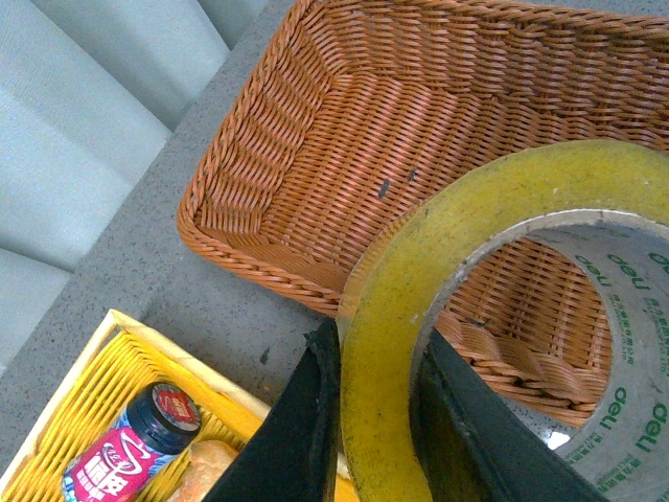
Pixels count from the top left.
### What's the range from the camera to the spot at pixel (639, 244)?
around 94 mm

### Which of the spot at pixel (273, 238) and the spot at pixel (515, 157) is at the greater distance from the camera?
the spot at pixel (273, 238)

### how far apart the spot at pixel (335, 201) and the spot at pixel (515, 157)
around 244 mm

### How far apart, point to point, are the spot at pixel (54, 368) and the spot at pixel (518, 47)?
around 442 mm

### I'm trying to tell which is farther from the camera, the spot at pixel (54, 368) or the spot at pixel (518, 47).
the spot at pixel (54, 368)

### From the camera, how far is the spot at pixel (421, 464)?
around 82 mm

